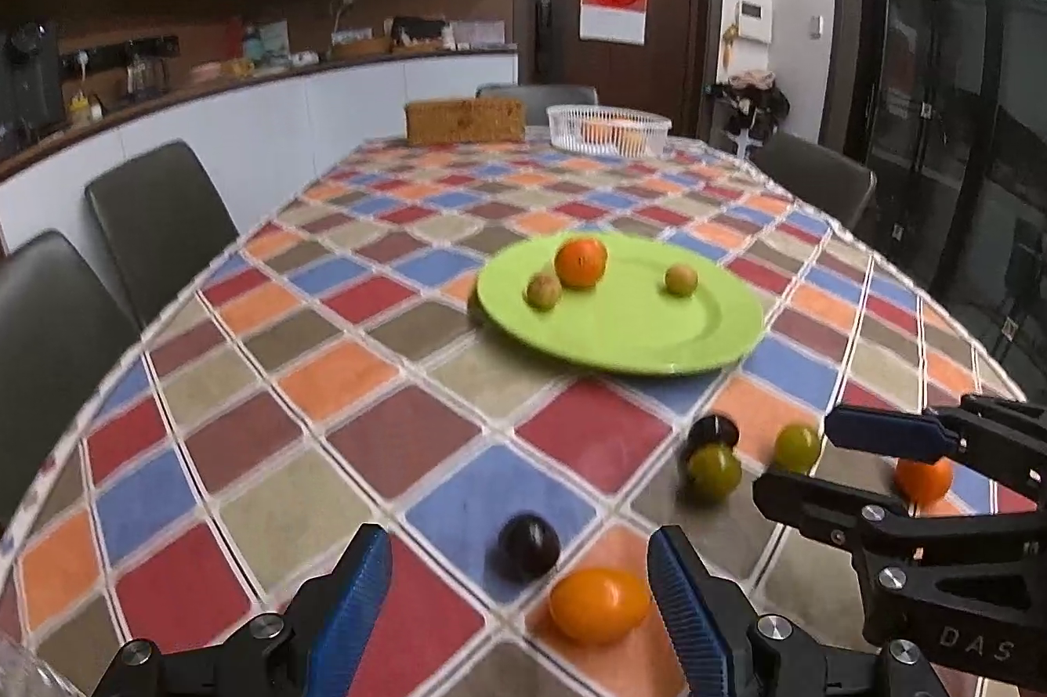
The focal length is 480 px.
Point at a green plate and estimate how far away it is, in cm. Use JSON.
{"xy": [627, 324], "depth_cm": 34.3}
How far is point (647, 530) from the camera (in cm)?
21.5
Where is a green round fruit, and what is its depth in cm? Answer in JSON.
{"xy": [714, 472], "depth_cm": 21.4}
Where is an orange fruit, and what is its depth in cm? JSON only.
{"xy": [584, 257], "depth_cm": 36.0}
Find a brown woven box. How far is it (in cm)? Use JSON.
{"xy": [492, 119], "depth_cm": 88.4}
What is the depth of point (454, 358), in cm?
31.6
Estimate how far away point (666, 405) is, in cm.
28.2
